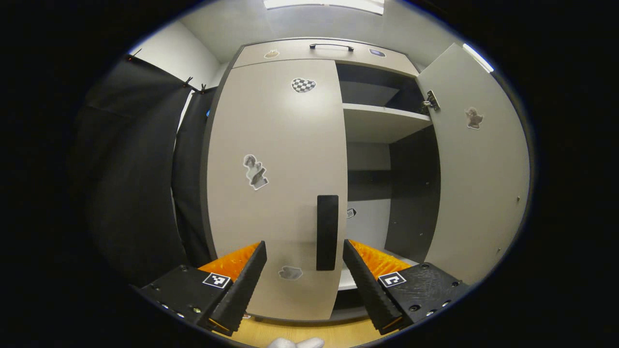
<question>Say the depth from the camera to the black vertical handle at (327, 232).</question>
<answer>21.8 centimeters</answer>
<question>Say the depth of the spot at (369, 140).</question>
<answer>50.4 centimeters</answer>
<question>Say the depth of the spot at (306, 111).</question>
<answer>25.2 centimeters</answer>
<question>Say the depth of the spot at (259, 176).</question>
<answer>24.7 centimeters</answer>
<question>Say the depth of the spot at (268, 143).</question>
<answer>24.9 centimeters</answer>
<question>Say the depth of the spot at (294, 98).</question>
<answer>25.3 centimeters</answer>
